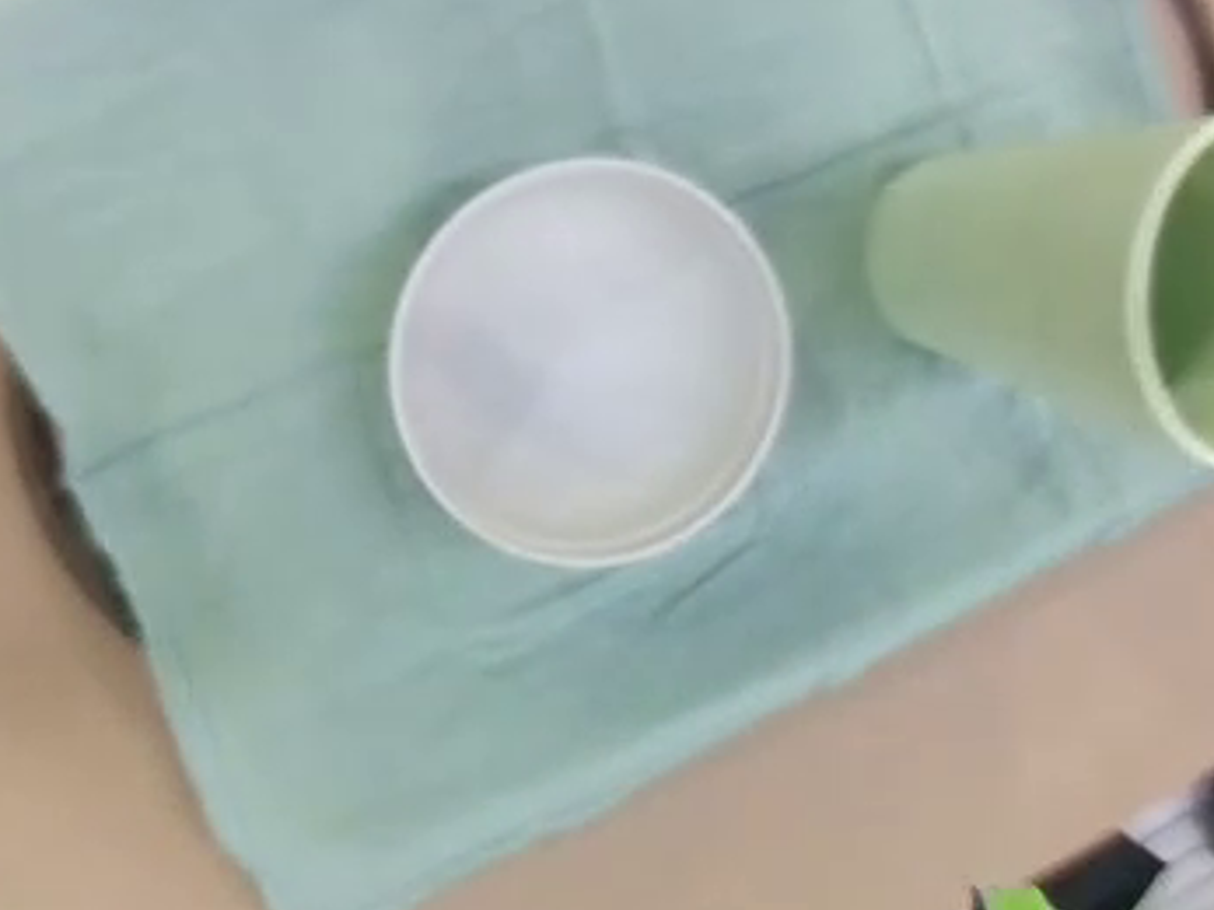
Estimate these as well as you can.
- Estimate the white bowl at column 596, row 337's real width, not how big it looks in the image. [centimeters] Format: JSON
- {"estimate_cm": 12.0}
